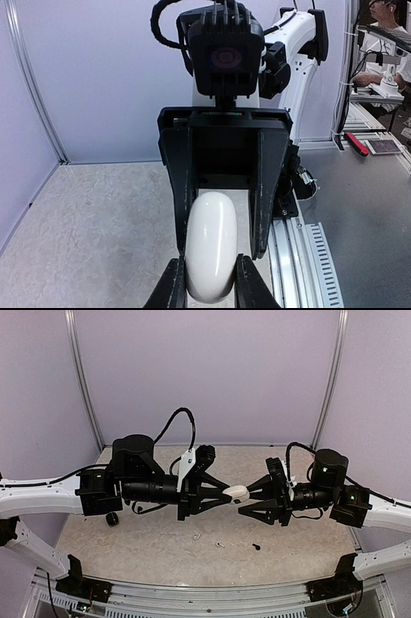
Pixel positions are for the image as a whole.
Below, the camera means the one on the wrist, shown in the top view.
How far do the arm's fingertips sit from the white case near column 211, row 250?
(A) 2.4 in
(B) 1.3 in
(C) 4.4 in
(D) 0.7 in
(D) 0.7 in

